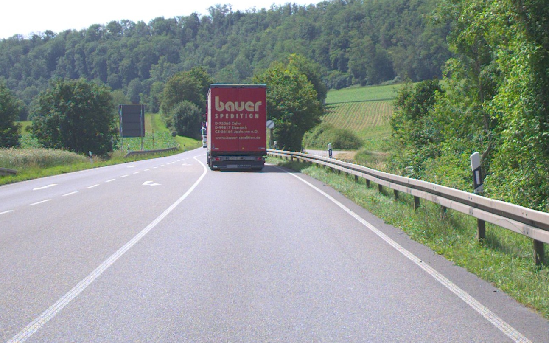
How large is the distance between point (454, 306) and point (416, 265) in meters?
4.20

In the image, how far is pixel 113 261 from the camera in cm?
1802

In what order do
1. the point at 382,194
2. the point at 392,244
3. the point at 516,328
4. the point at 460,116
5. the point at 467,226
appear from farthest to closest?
1. the point at 460,116
2. the point at 382,194
3. the point at 467,226
4. the point at 392,244
5. the point at 516,328

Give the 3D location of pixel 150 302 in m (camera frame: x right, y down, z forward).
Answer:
(-1.16, 1.21, 13.61)

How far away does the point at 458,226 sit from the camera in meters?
22.3

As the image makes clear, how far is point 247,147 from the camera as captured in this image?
6502 centimetres

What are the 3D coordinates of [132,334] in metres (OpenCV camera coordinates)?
(-1.11, 1.27, 11.40)

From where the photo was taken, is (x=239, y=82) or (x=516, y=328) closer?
(x=516, y=328)

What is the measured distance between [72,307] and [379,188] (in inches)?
1028

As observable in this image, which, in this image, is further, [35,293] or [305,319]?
[35,293]

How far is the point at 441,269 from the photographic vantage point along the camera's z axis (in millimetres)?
16999

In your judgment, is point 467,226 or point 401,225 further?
point 401,225

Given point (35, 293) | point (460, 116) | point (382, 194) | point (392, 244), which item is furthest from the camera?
point (460, 116)

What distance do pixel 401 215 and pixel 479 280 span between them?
38.4 feet

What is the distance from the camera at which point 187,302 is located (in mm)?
13565

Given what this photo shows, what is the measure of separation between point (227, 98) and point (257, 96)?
1.37m

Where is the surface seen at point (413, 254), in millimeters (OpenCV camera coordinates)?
(1836, 1087, 19287)

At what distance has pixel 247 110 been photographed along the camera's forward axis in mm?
65174

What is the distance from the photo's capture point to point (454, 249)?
19.3 m

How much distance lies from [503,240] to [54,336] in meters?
9.66

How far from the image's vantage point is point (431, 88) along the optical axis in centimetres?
6123

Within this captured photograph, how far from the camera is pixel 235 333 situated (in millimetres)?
11397

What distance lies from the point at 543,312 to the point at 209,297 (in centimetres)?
321
